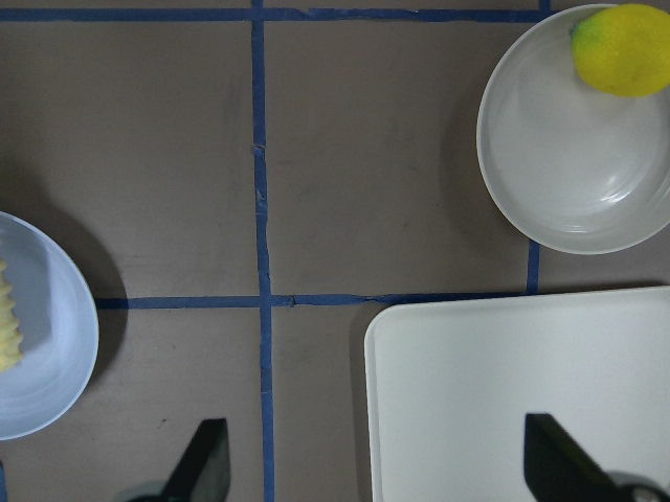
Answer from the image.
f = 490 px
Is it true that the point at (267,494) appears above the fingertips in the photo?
no
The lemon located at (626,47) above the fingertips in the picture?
yes
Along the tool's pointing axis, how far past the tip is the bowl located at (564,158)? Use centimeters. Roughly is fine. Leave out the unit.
27
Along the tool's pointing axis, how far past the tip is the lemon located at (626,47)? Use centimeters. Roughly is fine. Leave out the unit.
21
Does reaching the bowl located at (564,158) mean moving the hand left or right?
right
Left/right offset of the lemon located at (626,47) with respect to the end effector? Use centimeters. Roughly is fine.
right by 20
